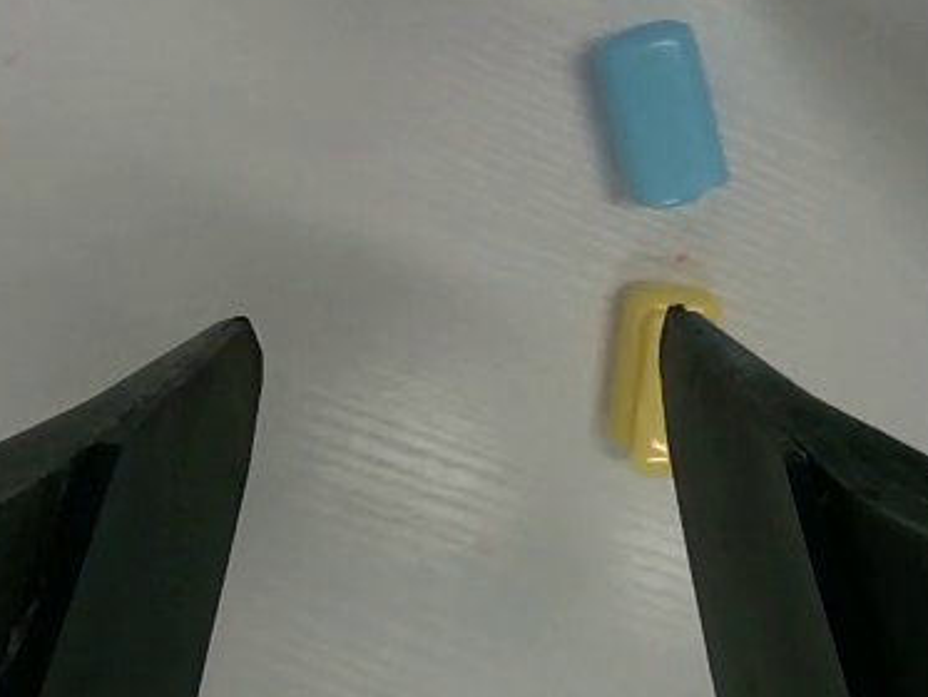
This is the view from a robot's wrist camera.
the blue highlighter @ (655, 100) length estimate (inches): 1.7
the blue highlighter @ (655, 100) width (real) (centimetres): 2.4
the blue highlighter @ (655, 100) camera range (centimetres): 22.5
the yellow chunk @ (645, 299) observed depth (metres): 0.242
